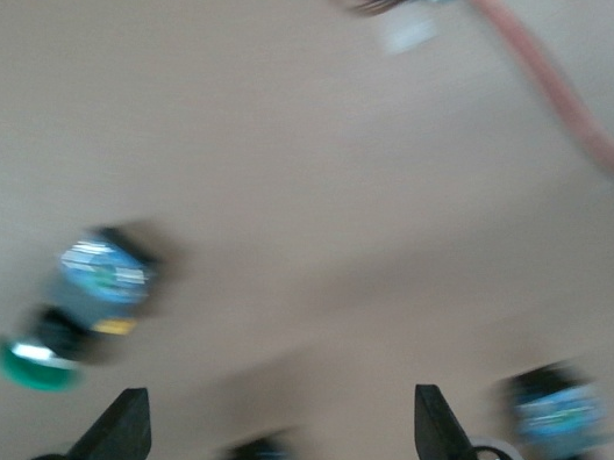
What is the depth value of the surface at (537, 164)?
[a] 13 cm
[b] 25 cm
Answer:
b
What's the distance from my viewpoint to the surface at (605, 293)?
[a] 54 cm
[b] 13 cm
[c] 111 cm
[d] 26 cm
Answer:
d
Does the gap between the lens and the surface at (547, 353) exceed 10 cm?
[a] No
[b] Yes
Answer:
b
